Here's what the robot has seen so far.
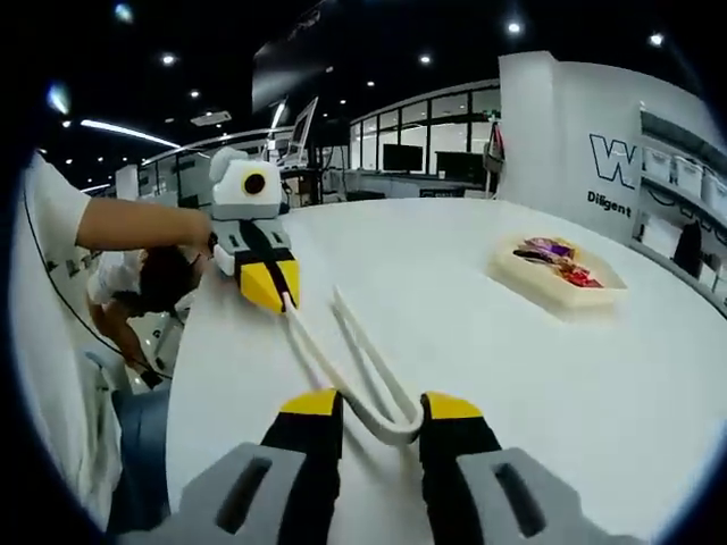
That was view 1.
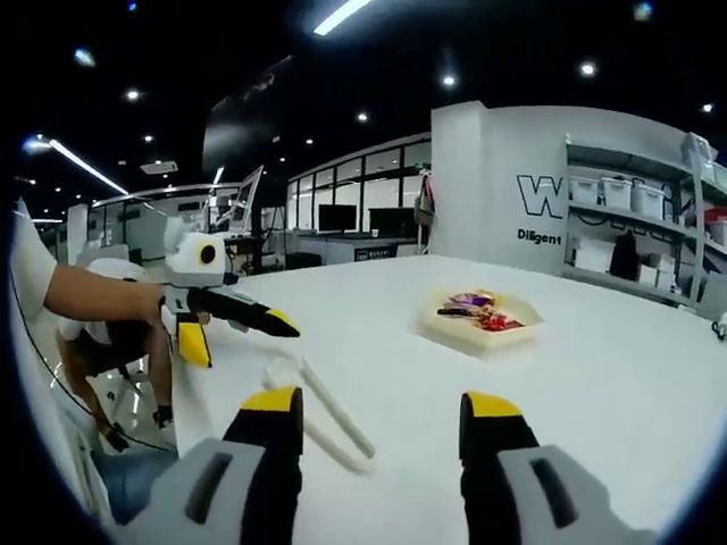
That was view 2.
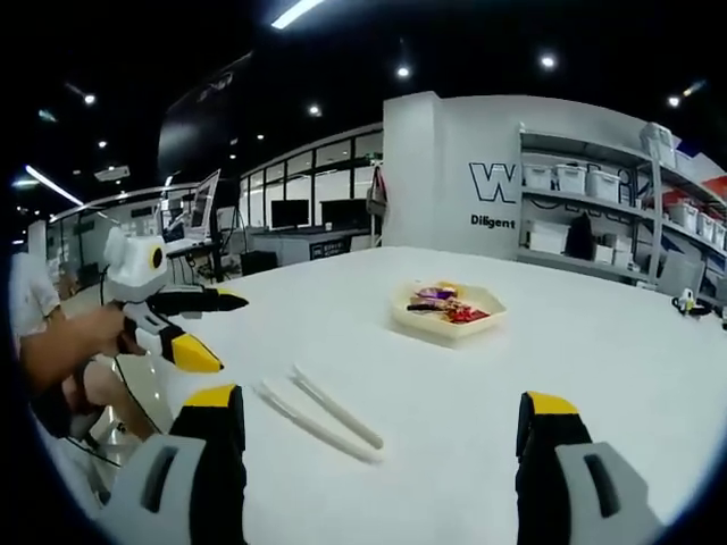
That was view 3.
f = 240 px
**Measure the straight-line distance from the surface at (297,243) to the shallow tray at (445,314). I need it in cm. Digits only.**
217.0

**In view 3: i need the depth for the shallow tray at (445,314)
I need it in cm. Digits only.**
35.4

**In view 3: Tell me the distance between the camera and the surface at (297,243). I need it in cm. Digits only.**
227.0

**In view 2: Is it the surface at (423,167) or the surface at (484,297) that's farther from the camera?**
surface at (423,167)

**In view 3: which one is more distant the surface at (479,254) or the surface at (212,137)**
surface at (212,137)

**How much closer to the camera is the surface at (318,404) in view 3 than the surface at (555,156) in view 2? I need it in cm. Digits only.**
152.5

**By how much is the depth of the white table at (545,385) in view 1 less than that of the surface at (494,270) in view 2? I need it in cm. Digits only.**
78.1

